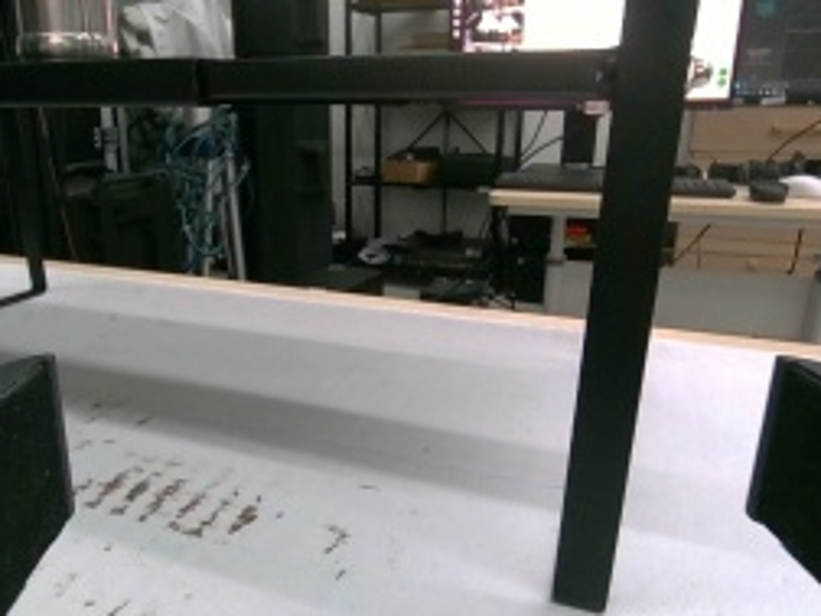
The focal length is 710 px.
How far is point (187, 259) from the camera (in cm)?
239.8
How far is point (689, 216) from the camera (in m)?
1.217
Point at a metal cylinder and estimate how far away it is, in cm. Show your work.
Location: (76, 4)
Opposite edges: (14, 3), (112, 3)
Size in pixels = 112 - 14 = 98 px
Physical size ≈ 3.9 cm
Depth = focal length × physical size / size in pixels = 710 × 3.9 / 98 = 28.3 cm
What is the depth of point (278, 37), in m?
2.379
